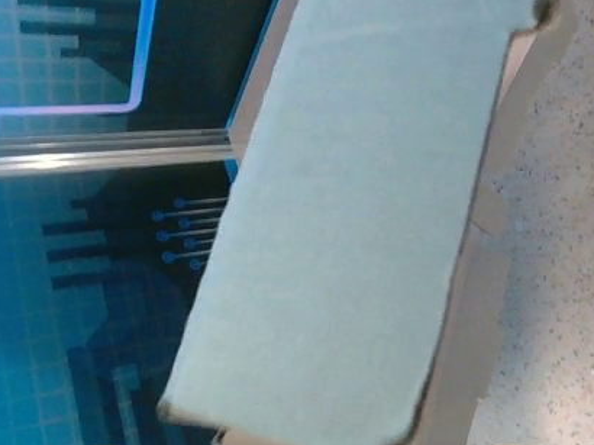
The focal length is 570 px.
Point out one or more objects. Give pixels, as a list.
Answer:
- paper box (367, 177)

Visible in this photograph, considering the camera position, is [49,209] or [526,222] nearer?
[526,222]

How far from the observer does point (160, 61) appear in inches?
31.72

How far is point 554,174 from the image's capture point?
37.7 cm

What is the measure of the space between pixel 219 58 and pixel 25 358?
494mm

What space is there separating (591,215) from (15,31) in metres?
0.661

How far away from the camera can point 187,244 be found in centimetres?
89.8

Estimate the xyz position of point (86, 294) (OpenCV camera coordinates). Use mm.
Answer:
(-302, 104, 804)

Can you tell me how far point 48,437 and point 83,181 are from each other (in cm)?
38.7

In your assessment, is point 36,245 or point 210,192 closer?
point 36,245

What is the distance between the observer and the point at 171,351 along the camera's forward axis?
2.640 feet

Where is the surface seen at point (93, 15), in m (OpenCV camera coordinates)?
(-0.247, -0.251, 0.707)

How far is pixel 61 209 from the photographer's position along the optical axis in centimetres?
85.5

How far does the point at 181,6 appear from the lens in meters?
0.734

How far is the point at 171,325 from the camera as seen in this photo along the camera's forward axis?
82.3cm

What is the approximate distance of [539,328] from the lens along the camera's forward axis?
1.304 ft

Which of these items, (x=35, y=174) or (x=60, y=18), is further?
(x=35, y=174)

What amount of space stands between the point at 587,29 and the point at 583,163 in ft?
0.259
